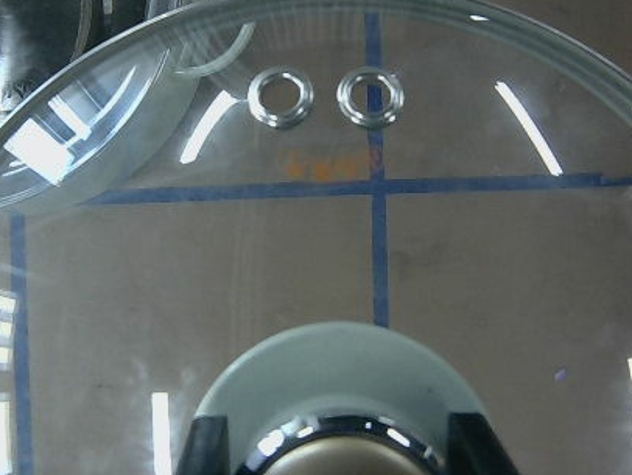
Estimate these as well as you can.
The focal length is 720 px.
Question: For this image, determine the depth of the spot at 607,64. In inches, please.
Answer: about 7.9 in

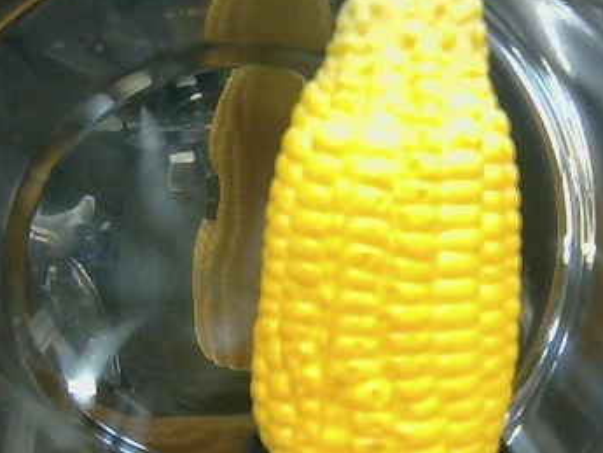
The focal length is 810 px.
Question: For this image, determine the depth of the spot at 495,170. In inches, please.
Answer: about 5.0 in

